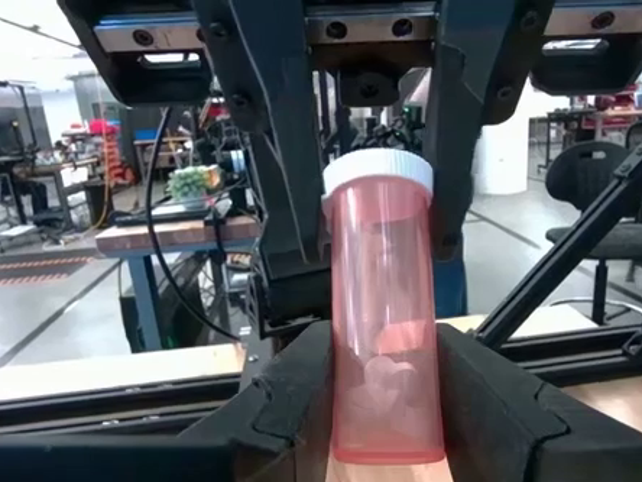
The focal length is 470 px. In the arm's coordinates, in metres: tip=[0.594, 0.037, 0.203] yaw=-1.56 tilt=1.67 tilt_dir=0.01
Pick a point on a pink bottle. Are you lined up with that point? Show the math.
Pink bottle: pixel (388, 433)
Where the gripper would land, going straight down: (390, 346)
Gap right in the picture ≈ -0.003 m
Gap up in the picture ≈ -0.024 m
Picture right, in the arm's axes = (cos(yaw), sin(yaw)) = (cos(-1.56), sin(-1.56)) = (0.011, -1.000)
Picture up, in the arm's axes = (-sin(yaw), cos(yaw)) = (1.000, 0.011)
Move = gap right · picture right + gap up · picture up = -0.003 · (0.011, -1.000) + (-0.024) · (1.000, 0.011) = (-0.024, 0.003) m
Target = tip + move = (0.594, 0.037) + (-0.024, 0.003) = (0.570, 0.040) m
Distance to move = √((-0.024)² + 0.003²) = 0.024 m
Lined up (within 0.02 m)? 0.024 ≥ 0.02, so no
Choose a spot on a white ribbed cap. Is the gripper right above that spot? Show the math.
White ribbed cap: pixel (370, 161)
Where the gripper would land, going straight down: (390, 346)
Gap right in the picture ≈ -0.001 m
Gap up in the picture ≈ 0.010 m
Picture right, in the arm's axes = (cos(yaw), sin(yaw)) = (cos(-1.56), sin(-1.56)) = (0.011, -1.000)
Picture up, in the arm's axes = (-sin(yaw), cos(yaw)) = (1.000, 0.011)
Move = gap right · picture right + gap up · picture up = -0.001 · (0.011, -1.000) + 0.010 · (1.000, 0.011) = (0.010, 0.001) m
Target = tip + move = (0.594, 0.037) + (0.010, 0.001) = (0.604, 0.038) m
Distance to move = √(0.010² + 0.001²) = 0.010 m
Lined up (within 0.02 m)? 0.010 < 0.02, so yes
